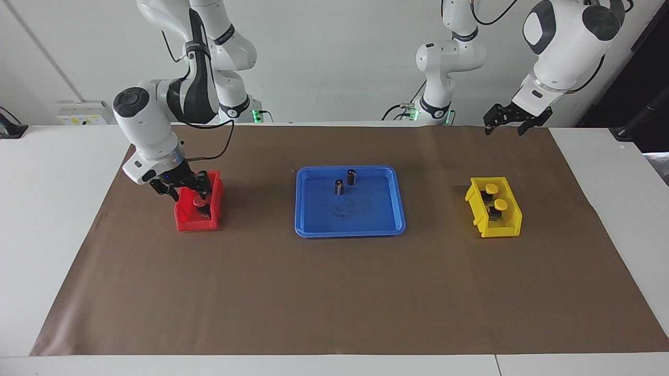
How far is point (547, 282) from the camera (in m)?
0.901
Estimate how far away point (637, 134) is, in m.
1.242
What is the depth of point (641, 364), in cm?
78.9
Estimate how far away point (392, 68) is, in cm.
176.5
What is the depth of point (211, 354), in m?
0.778
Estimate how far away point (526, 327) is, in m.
0.827
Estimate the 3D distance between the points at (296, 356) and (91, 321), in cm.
52.9
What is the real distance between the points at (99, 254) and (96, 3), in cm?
119.6
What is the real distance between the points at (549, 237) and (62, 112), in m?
2.468
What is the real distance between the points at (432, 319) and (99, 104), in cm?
207.6
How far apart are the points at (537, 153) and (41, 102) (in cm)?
253.1
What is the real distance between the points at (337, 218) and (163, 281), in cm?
52.2
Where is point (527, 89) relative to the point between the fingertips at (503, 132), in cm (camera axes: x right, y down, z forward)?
-5.1, -5.6, -19.6
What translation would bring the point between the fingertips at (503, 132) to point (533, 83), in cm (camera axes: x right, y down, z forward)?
-3.9, -6.8, -19.5
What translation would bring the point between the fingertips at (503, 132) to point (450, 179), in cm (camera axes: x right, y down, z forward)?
-6.0, 12.1, 23.2
